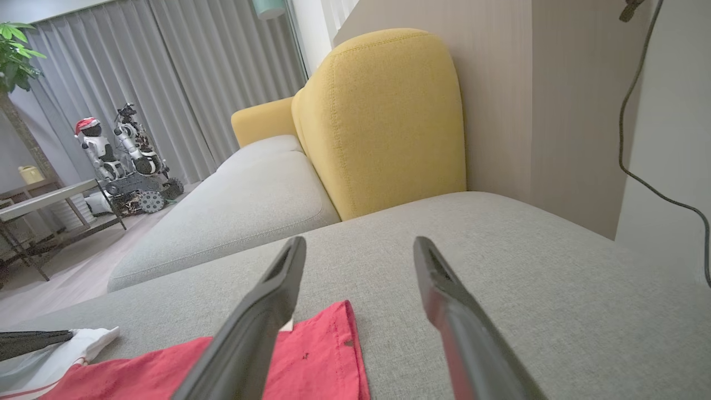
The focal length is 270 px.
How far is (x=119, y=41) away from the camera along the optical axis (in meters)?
2.823

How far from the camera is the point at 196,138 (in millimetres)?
3312

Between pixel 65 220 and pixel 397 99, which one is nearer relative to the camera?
pixel 397 99

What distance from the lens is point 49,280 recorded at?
1601mm

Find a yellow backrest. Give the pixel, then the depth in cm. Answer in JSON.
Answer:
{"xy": [384, 123], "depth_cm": 55.2}

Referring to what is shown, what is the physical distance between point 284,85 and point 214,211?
122.26 inches

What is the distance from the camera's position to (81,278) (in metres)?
1.504

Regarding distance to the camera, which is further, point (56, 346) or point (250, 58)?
point (250, 58)

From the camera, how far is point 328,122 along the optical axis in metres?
0.564

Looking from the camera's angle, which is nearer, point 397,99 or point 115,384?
point 115,384

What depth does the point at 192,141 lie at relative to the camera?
331.3 cm

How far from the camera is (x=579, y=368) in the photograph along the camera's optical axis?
18.6 centimetres

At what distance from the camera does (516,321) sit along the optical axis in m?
0.229

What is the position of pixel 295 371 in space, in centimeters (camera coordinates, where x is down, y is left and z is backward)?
(12.1, 4.9, -22.1)

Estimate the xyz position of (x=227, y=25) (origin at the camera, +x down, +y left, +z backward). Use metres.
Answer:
(-2.212, 1.447, -3.001)

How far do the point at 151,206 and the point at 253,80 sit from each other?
6.040 ft

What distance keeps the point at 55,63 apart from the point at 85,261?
267.3 centimetres

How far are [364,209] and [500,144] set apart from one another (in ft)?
1.010
